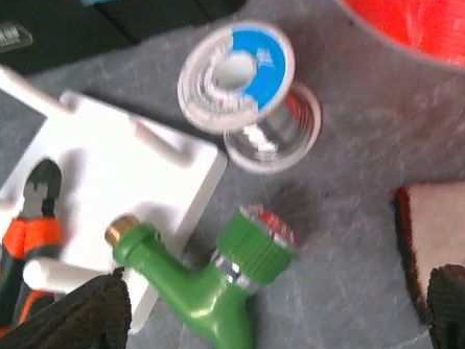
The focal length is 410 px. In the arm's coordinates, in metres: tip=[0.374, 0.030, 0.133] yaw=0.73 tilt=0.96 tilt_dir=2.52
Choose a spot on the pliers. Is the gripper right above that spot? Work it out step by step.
Pliers: pixel (32, 236)
Spot straight below the gripper: (346, 322)
Offset right in the picture ≈ -0.180 m
Offset up in the picture ≈ 0.049 m
Picture right, in the arm's axes = (cos(yaw), sin(yaw)) = (cos(0.73), sin(0.73)) = (0.745, 0.667)
Picture up, in the arm's axes = (-sin(yaw), cos(yaw)) = (-0.667, 0.745)
Move = offset right · picture right + offset up · picture up = -0.180 · (0.745, 0.667) + 0.049 · (-0.667, 0.745) = (-0.167, -0.084) m
New position = tip + move = (0.374, 0.030) + (-0.167, -0.084) = (0.207, -0.054) m
Length of the move = √((-0.167)² + (-0.084)²) = 0.187 m
Lined up (within 0.02 m)? 0.187 ≥ 0.02, so no
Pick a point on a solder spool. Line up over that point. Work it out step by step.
Solder spool: pixel (239, 91)
Spot straight below the gripper: (346, 322)
Offset right in the picture ≈ -0.034 m
Offset up in the picture ≈ 0.104 m
Picture right, in the arm's axes = (cos(yaw), sin(yaw)) = (cos(0.73), sin(0.73)) = (0.745, 0.667)
Picture up, in the arm's axes = (-sin(yaw), cos(yaw)) = (-0.667, 0.745)
Move = offset right · picture right + offset up · picture up = -0.034 · (0.745, 0.667) + 0.104 · (-0.667, 0.745) = (-0.095, 0.055) m
New position = tip + move = (0.374, 0.030) + (-0.095, 0.055) = (0.279, 0.085) m
Length of the move = √((-0.095)² + 0.055²) = 0.110 m
Already lined up (within 0.02 m)? 0.110 ≥ 0.02, so no
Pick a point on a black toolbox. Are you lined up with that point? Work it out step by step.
Black toolbox: pixel (0, 12)
Spot straight below the gripper: (346, 322)
Offset right in the picture ≈ -0.210 m
Offset up in the picture ≈ 0.199 m
Picture right, in the arm's axes = (cos(yaw), sin(yaw)) = (cos(0.73), sin(0.73)) = (0.745, 0.667)
Picture up, in the arm's axes = (-sin(yaw), cos(yaw)) = (-0.667, 0.745)
Move = offset right · picture right + offset up · picture up = -0.210 · (0.745, 0.667) + 0.199 · (-0.667, 0.745) = (-0.289, 0.008) m
New position = tip + move = (0.374, 0.030) + (-0.289, 0.008) = (0.085, 0.038) m
Length of the move = √((-0.289)² + 0.008²) = 0.289 m
Lined up (within 0.02 m)? 0.289 ≥ 0.02, so no
